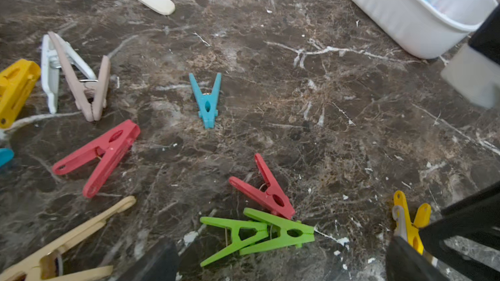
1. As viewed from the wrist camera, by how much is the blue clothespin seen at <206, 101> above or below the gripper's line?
Up 1.4 centimetres.
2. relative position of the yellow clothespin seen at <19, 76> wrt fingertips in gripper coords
Left 20.3 centimetres, up 4.1 centimetres and forward 10.8 centimetres.
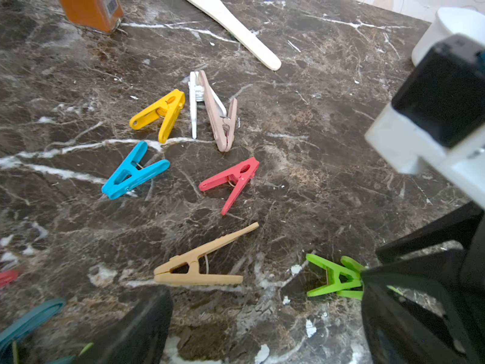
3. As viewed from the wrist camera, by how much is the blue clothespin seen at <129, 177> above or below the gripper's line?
Up 1.5 centimetres.
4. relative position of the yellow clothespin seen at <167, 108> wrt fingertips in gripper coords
Left 9.1 centimetres, up 5.9 centimetres and forward 13.6 centimetres.
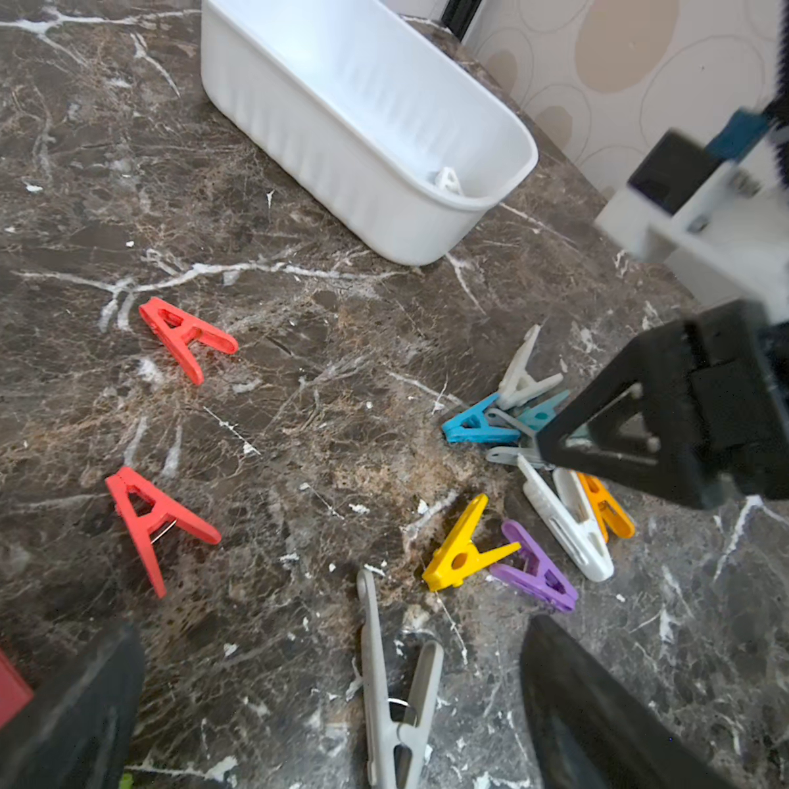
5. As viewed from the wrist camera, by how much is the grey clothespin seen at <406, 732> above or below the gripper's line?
Down 9.2 centimetres.
